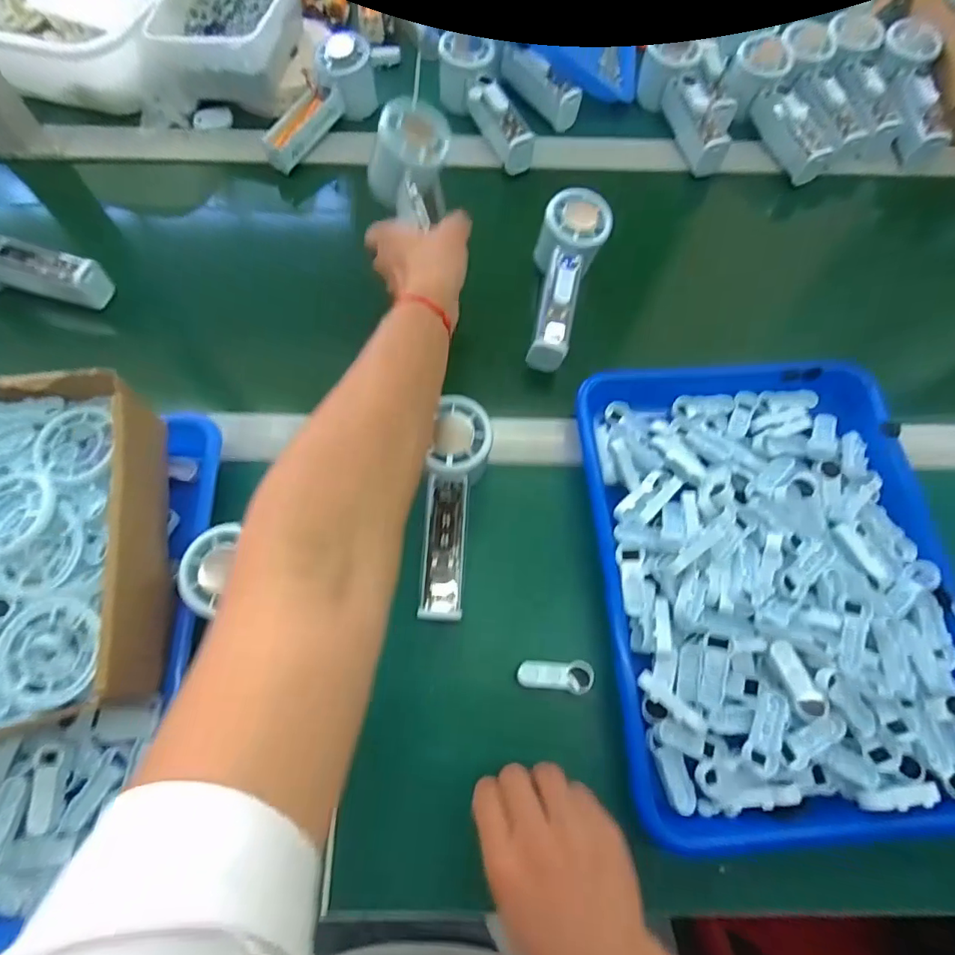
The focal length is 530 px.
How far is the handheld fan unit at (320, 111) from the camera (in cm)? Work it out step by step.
Endpoints: (365, 40), (282, 174)
Actual size ≈ 16.1 cm
Apparent size = √((365 − 282)² + (174 − 40)²) = 158 px
Depth = focal length × actual size ÷ apparent size = 530 × 16.1 ÷ 158 = 54.0 cm
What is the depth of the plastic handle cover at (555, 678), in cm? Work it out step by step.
Endpoints: (515, 678), (594, 678)
Actual size ≈ 5.6 cm
Apparent size = 594 − 515 = 79 px
Depth = focal length × actual size ÷ apparent size = 530 × 5.6 ÷ 79 = 37.6 cm
